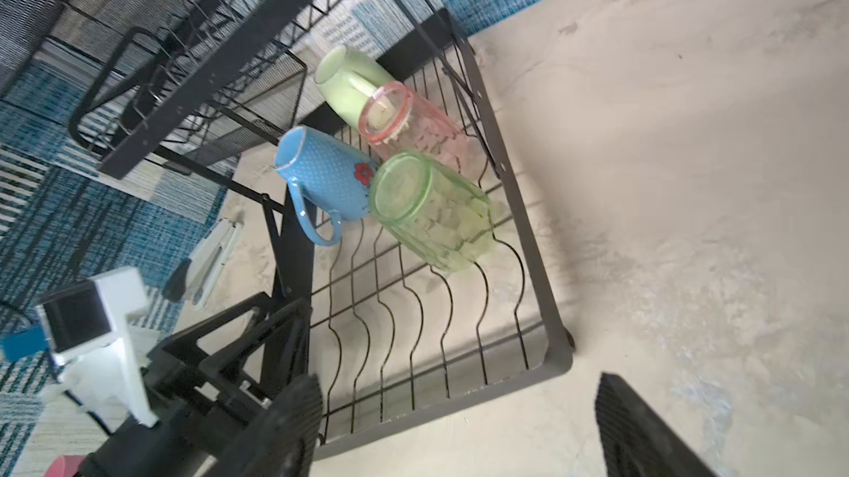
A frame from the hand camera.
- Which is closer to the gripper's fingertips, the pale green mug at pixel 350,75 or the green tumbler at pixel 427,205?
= green tumbler
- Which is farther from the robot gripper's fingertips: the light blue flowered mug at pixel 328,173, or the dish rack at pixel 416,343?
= light blue flowered mug
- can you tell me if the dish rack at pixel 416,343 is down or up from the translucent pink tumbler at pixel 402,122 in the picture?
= down
